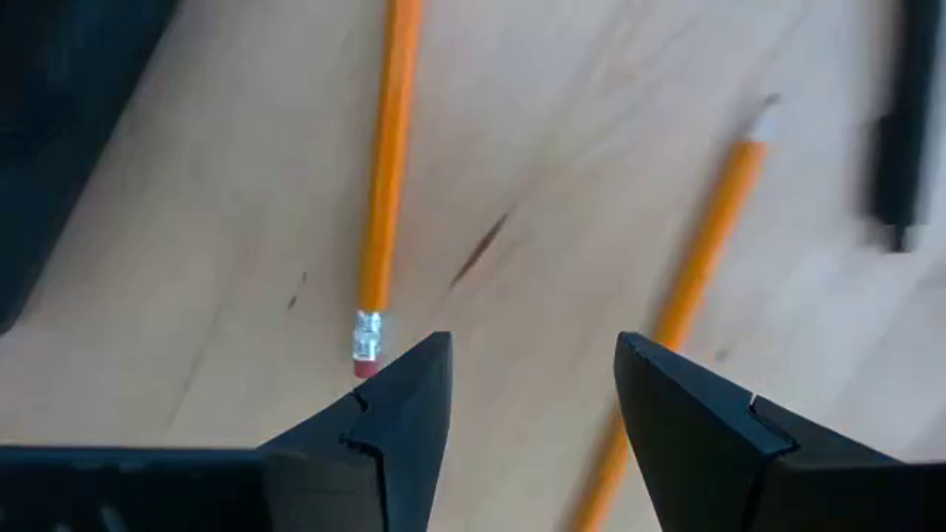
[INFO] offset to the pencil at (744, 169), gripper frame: 2.6 inches to the right, 1.4 inches up and 1.6 inches forward.
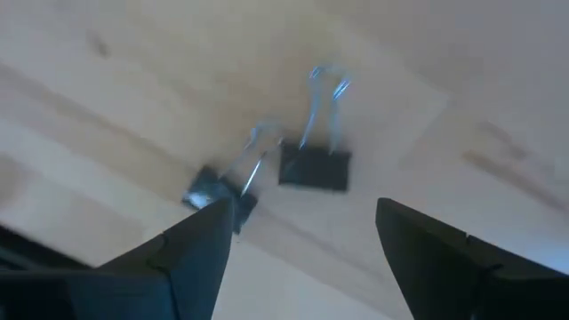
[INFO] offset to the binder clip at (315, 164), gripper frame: 0.2 inches to the right, 0.2 inches up and 1.3 inches forward.
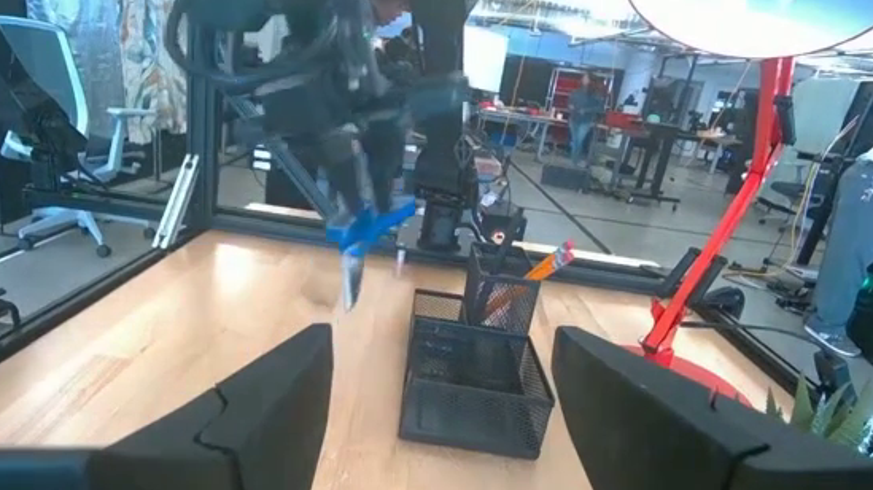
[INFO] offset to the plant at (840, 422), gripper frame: 8.9 inches to the right, 4.4 inches down and 5.0 inches forward.
